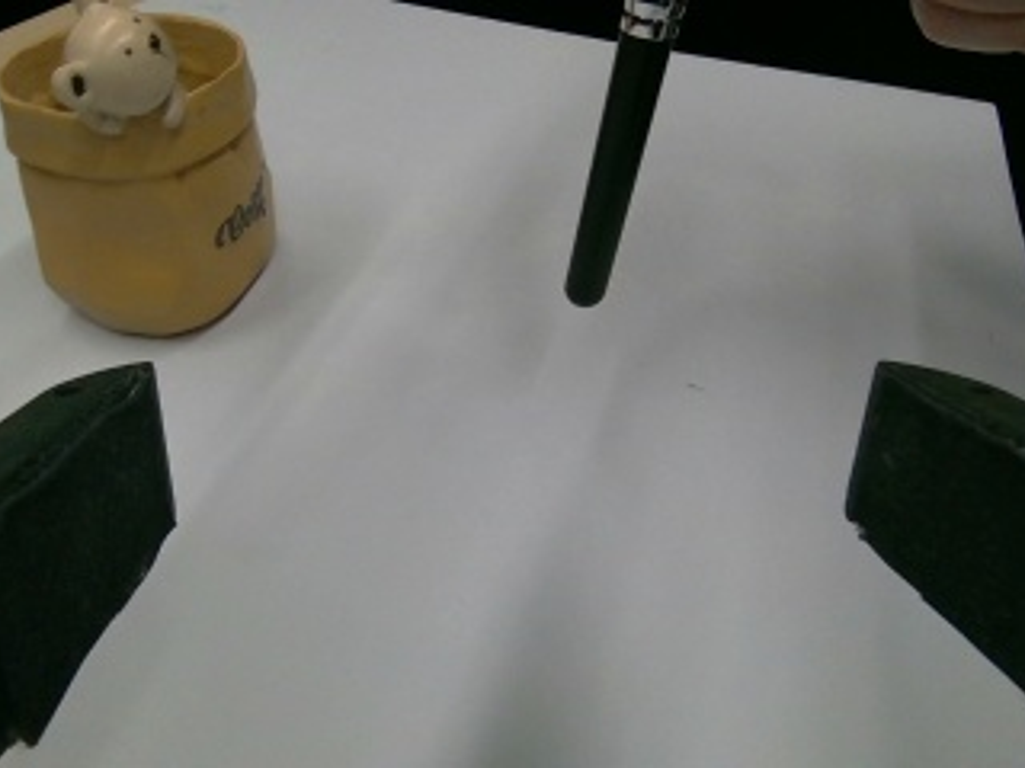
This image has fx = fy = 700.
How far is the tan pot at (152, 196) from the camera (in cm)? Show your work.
Real size ~ 7.3 cm
Edge pixels: (25, 202), (261, 155)
Size in the image = sqrt((261 - 25)**2 + (202 - 155)**2) = 241 px
Distance = focal length * real size / size in the image = 700 * 7.3 / 241 = 21.2 cm
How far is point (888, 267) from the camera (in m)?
0.288
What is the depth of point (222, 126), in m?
0.212
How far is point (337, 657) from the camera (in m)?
0.169
